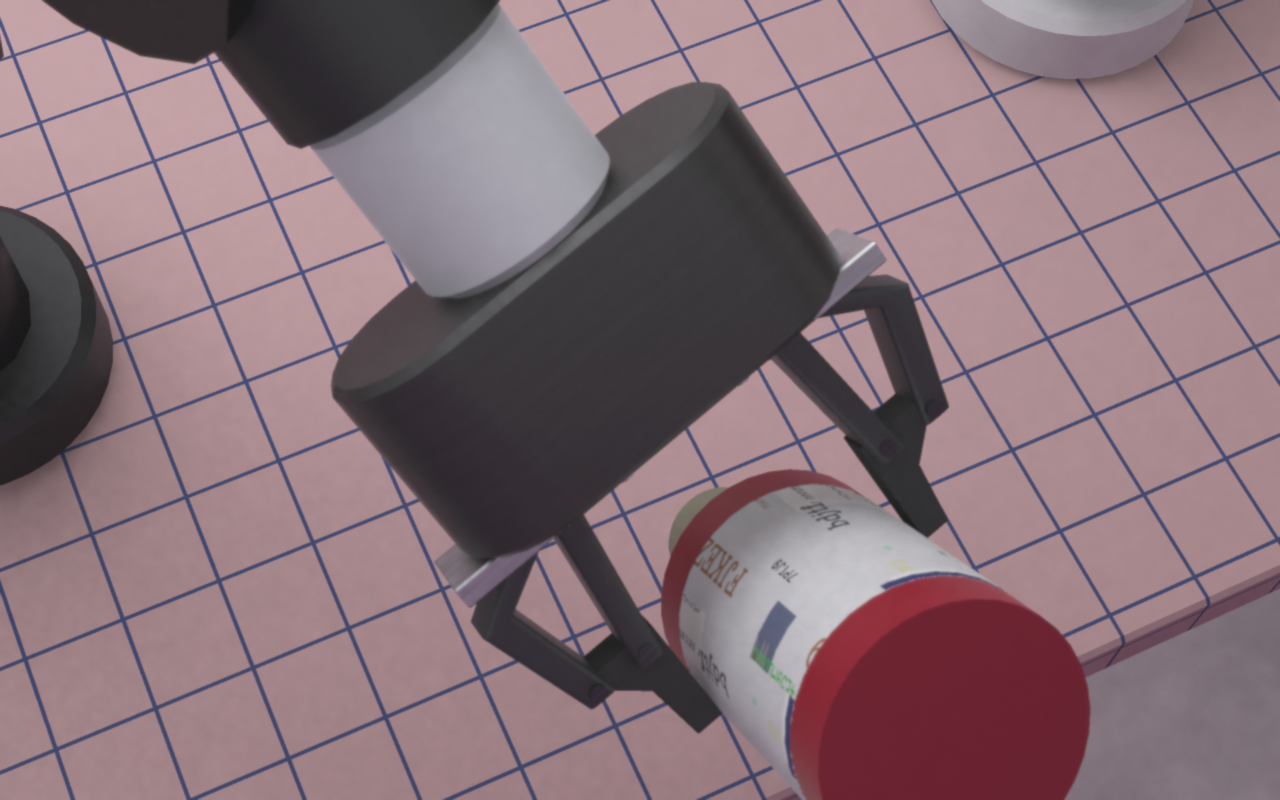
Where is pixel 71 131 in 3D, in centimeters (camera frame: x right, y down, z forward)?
(-21.2, -10.0, 74.3)

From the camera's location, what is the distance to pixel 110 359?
2.274 ft

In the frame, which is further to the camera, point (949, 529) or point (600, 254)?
point (949, 529)

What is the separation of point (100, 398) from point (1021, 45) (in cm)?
36.0

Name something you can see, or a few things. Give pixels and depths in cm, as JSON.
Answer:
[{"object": "bottle", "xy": [867, 650], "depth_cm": 41.6}]

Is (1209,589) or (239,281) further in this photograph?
(239,281)

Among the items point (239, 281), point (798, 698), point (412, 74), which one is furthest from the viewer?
point (239, 281)

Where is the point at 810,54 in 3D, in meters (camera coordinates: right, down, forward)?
(0.066, -0.133, 0.766)

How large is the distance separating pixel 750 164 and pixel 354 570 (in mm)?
283

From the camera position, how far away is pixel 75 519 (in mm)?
674

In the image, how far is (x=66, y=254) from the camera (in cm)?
68.0

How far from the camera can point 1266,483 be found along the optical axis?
0.690 m

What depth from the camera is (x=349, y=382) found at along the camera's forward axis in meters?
0.434

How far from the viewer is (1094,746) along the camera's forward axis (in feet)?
4.510

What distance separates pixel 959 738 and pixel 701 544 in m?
0.093

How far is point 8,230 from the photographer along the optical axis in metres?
0.683

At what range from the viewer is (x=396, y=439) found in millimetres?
430

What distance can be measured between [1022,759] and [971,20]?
1.280ft
